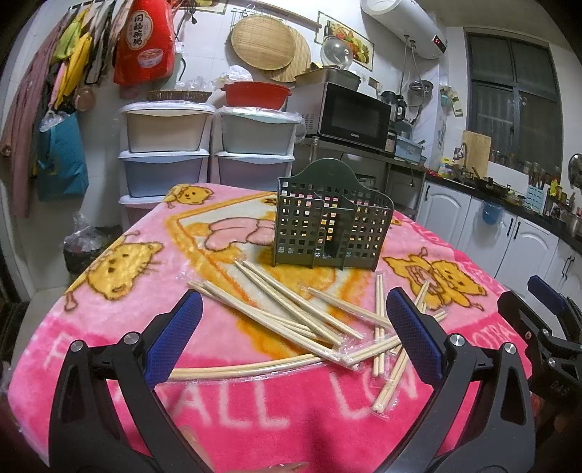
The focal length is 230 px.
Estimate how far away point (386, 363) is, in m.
0.177
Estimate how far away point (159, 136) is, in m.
0.632
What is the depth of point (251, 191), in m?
0.746
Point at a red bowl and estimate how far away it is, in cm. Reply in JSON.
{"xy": [241, 94], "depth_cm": 75.1}
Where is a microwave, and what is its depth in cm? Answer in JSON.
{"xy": [336, 112], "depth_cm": 89.5}
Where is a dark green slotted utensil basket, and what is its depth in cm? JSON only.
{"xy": [334, 222], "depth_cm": 33.8}
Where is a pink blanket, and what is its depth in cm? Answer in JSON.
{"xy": [312, 414], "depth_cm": 12.9}
